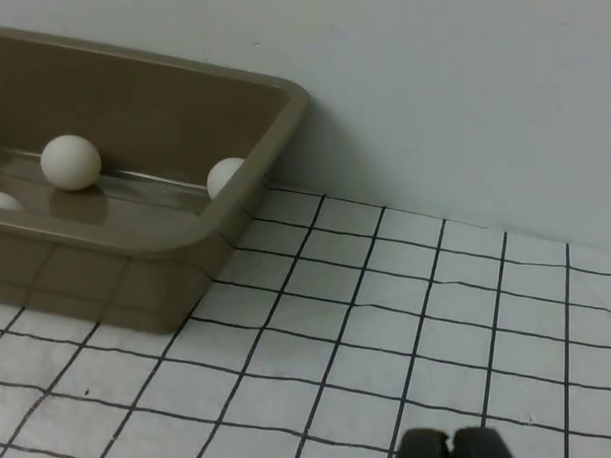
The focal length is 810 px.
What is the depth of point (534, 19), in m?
0.532
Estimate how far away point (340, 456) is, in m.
0.435
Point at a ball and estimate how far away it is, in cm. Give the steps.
Location: (72, 162)
Edge pixels: (70, 135), (70, 189)
Span in the image = 189 − 135 = 54 px
True span ≈ 3.9 cm
Depth = focal length × true span ÷ span in the image = 810 × 3.9 ÷ 54 = 58.5 cm
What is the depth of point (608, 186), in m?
0.592
